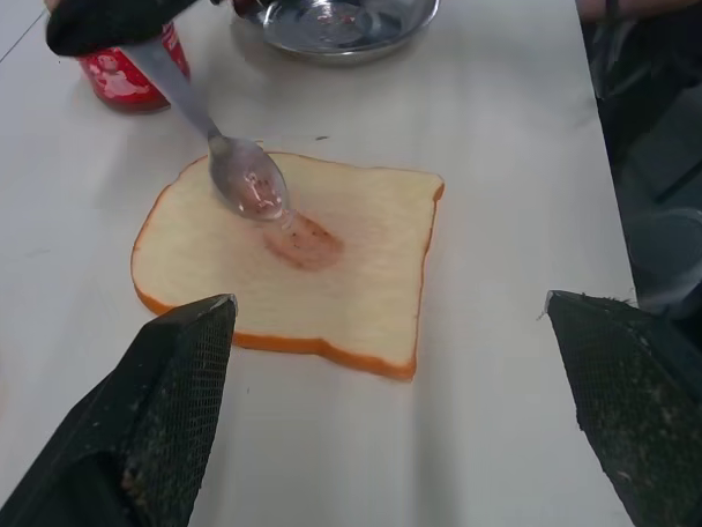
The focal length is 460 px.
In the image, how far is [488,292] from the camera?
0.21 metres

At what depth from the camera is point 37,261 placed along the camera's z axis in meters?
0.22

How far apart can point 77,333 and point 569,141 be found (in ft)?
0.90

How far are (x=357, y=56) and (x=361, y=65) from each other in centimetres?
1.5

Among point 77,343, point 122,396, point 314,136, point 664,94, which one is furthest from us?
point 664,94

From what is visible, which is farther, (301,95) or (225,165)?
(301,95)

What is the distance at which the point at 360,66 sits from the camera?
300mm

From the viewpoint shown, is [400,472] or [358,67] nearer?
[400,472]

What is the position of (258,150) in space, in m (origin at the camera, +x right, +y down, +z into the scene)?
(-0.043, -0.052, 0.210)

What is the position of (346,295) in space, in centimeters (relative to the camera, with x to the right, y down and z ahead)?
(-0.2, 1.4, 19.6)

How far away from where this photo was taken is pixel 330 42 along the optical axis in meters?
0.31

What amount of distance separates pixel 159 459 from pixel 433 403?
135mm

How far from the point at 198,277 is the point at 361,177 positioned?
0.309 ft

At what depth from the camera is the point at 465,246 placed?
223 millimetres

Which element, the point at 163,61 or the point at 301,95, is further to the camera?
the point at 301,95

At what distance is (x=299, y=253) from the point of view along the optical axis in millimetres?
207

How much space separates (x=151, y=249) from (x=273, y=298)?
0.06 meters

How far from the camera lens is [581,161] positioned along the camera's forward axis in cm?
25.6

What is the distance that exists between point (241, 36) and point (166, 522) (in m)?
0.32

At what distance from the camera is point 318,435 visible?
175 millimetres

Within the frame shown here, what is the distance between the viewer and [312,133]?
26.7cm

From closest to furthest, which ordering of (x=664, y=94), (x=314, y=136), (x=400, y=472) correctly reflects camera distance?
(x=400, y=472) < (x=314, y=136) < (x=664, y=94)

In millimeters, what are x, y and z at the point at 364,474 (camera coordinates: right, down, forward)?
(5, 78, 167)
